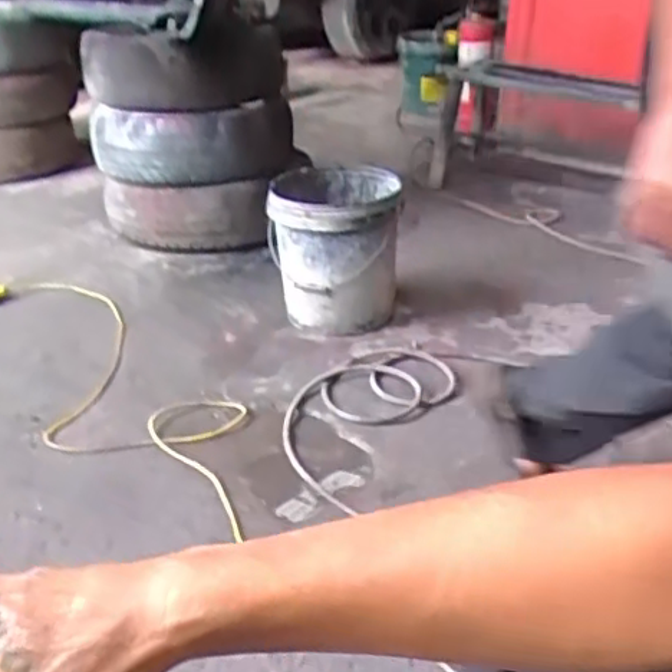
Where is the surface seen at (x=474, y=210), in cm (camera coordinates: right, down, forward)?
(39.3, -35.6, 229.9)

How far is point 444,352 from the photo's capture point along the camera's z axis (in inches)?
65.98

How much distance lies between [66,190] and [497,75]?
138.5 cm

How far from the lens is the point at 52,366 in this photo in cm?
167.5

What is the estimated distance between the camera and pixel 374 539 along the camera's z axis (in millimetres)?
341

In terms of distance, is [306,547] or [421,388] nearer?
[306,547]

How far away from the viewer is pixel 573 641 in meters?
0.33

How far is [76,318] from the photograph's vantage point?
5.996 feet

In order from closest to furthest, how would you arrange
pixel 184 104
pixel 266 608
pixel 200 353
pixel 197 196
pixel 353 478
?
1. pixel 266 608
2. pixel 353 478
3. pixel 200 353
4. pixel 197 196
5. pixel 184 104

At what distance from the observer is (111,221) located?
2.29 meters

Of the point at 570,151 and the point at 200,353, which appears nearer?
the point at 200,353

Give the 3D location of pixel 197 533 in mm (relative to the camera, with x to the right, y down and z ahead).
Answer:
(-220, 314, 1278)

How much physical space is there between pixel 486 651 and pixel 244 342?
1441mm

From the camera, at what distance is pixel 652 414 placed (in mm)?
1056

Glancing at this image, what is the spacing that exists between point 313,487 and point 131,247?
1.10 metres

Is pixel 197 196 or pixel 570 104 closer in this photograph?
pixel 197 196

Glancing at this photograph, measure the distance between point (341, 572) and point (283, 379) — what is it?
126.8 cm

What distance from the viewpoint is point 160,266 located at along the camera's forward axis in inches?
80.17

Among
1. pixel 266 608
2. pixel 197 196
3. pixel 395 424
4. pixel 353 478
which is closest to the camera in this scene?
pixel 266 608

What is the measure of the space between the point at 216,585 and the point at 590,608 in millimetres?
152

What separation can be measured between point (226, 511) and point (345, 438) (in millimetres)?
270

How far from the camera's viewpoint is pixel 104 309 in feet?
6.05

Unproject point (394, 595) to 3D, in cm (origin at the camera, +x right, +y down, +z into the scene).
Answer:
(2.4, 10.7, 33.0)
